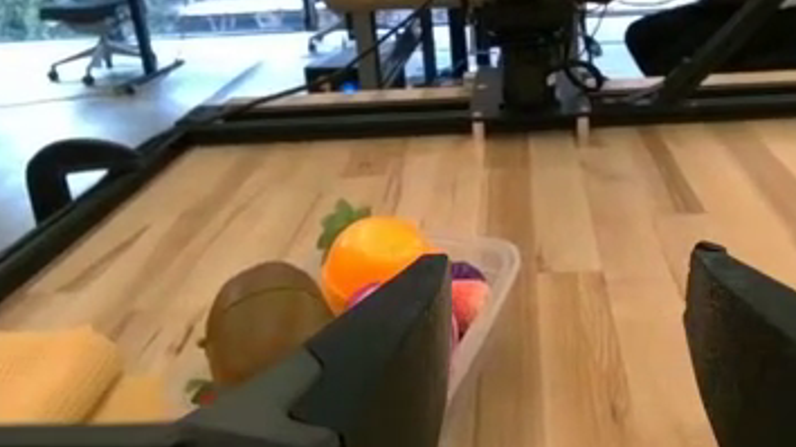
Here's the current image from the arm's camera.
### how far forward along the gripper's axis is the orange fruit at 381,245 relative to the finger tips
about 8.4 inches

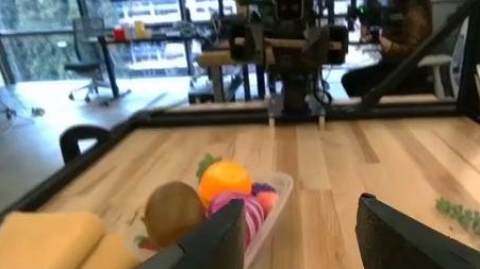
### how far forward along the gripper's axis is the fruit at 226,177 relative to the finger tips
about 8.5 inches

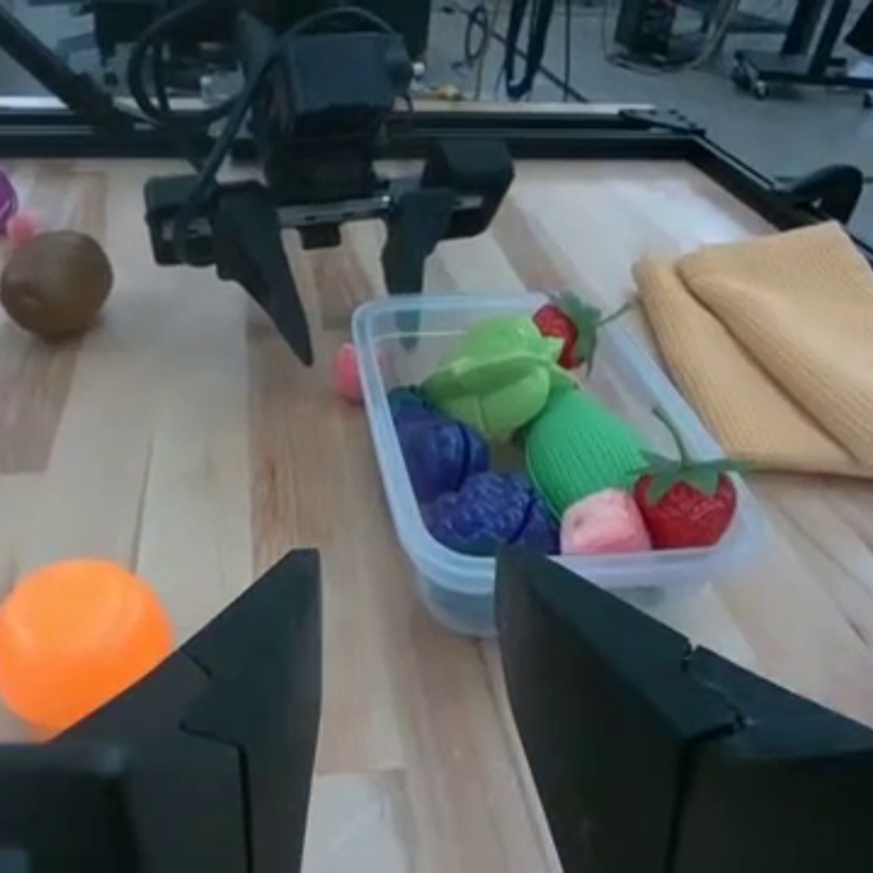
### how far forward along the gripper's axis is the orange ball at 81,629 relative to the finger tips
about 3.6 inches

